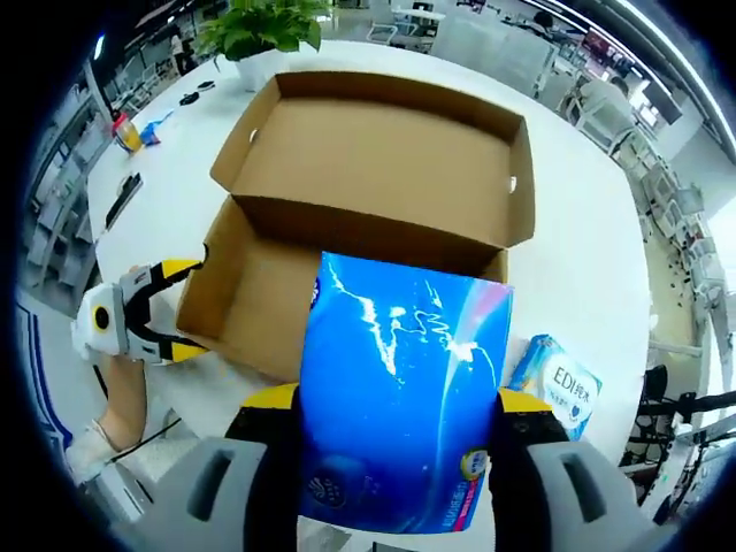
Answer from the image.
Which is the more faraway one, the spot at pixel (501, 268) or the spot at pixel (386, 391)?

the spot at pixel (501, 268)

I'd like to know the distance between the spot at pixel (495, 87) and the spot at pixel (397, 385). I need it in cm.

approximately 89.9 centimetres

Pick the nearer of the spot at pixel (469, 367) and the spot at pixel (495, 87).

the spot at pixel (469, 367)

